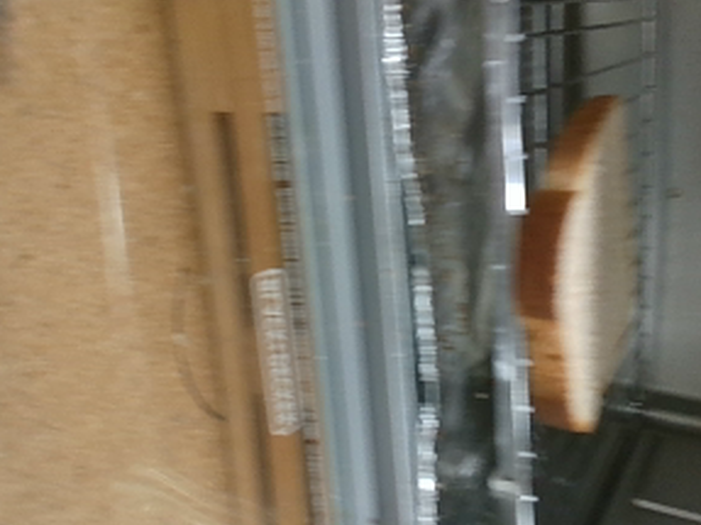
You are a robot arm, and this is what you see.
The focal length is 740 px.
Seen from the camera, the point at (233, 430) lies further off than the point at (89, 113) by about 7.5 cm.
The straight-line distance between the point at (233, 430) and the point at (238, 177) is 11.6 cm.
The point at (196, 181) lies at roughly 30.0 cm from the camera.
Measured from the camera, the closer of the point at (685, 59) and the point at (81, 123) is the point at (81, 123).
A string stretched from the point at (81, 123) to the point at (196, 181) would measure 5.6 cm.
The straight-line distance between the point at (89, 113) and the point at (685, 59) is 32.1 cm.
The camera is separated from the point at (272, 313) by 25.8 cm.
